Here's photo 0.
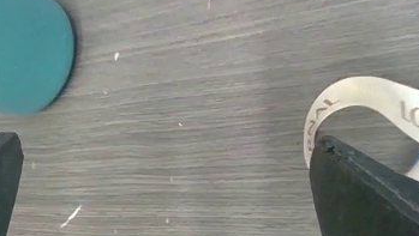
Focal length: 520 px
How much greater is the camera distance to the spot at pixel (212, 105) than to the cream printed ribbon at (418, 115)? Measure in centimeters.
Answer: 9.3 cm
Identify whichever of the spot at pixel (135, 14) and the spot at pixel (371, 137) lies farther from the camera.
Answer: the spot at pixel (135, 14)
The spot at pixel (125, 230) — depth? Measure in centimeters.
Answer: 35.6 cm
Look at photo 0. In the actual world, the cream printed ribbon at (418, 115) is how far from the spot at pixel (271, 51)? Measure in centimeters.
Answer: 10.3 cm
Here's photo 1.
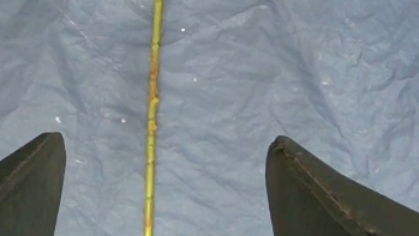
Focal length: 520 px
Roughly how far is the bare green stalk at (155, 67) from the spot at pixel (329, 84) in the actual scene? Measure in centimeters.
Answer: 11.0 cm
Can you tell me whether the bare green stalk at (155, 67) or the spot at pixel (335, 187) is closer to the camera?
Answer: the spot at pixel (335, 187)
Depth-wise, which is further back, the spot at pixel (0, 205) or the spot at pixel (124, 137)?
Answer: the spot at pixel (124, 137)
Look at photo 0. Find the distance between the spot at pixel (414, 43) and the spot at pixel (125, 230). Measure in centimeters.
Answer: 21.6 cm
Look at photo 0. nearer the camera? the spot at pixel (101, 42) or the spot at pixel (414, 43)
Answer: the spot at pixel (414, 43)
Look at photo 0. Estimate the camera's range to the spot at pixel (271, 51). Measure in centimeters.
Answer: 31.8 cm
